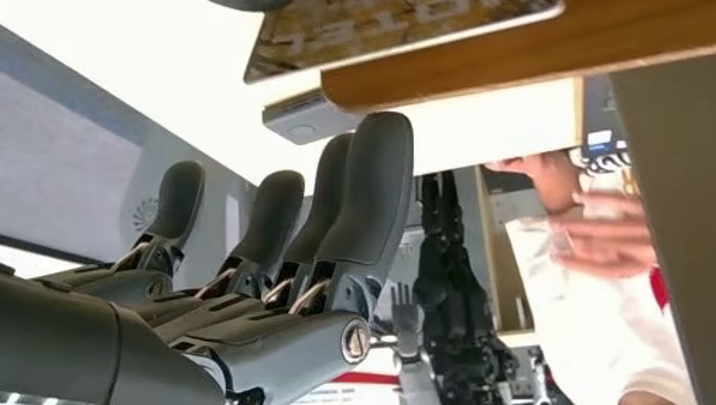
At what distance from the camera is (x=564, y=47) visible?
0.126 metres

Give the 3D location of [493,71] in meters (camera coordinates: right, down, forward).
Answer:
(0.028, -0.027, 0.128)

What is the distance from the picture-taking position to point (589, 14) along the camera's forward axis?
0.128 meters

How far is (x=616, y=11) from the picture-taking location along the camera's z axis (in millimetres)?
126

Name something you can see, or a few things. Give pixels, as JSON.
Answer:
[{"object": "patterned key card", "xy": [406, 3]}]

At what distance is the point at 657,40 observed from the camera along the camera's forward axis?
0.399 ft

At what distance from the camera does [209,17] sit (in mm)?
327

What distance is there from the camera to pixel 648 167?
0.242 metres

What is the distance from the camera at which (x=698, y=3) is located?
122 mm

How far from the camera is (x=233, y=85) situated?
395 mm

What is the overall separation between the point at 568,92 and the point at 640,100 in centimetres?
18.3

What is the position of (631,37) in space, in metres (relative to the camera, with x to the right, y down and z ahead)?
(0.054, -0.033, 0.123)
